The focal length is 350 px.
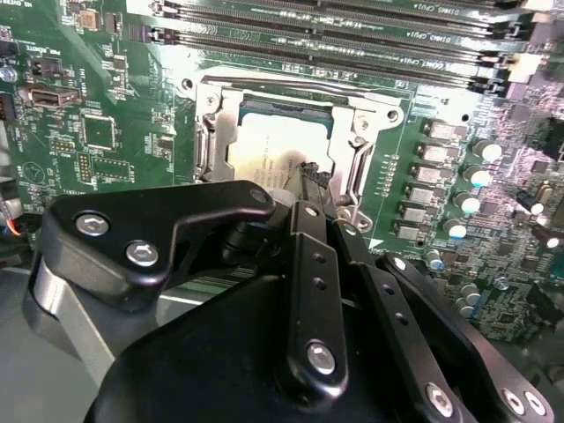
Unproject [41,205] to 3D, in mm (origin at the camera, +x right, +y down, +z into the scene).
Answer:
(-136, -2, 196)

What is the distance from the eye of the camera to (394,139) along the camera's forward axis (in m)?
0.16

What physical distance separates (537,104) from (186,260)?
15.8 cm

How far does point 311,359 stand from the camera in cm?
6.2

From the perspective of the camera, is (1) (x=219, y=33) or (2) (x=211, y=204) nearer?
(2) (x=211, y=204)

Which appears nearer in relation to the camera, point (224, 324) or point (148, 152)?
point (224, 324)

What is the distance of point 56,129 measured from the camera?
6.87 inches

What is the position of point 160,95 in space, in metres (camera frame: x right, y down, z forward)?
(-0.056, -0.053, 0.162)

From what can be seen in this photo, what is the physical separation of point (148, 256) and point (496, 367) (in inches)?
3.45

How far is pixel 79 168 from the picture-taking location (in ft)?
0.60

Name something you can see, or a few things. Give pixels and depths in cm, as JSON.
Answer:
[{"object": "cpu cover", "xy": [371, 115], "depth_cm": 15.3}, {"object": "green motherboard", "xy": [97, 133], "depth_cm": 17.3}]

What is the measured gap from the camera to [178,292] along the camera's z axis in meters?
0.20

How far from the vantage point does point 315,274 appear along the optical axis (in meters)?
0.09

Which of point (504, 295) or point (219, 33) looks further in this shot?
point (504, 295)

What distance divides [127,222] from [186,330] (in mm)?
29

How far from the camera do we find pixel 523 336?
0.20 metres

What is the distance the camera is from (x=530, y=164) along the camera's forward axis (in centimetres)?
16.0

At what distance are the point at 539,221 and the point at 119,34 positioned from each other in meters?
0.22
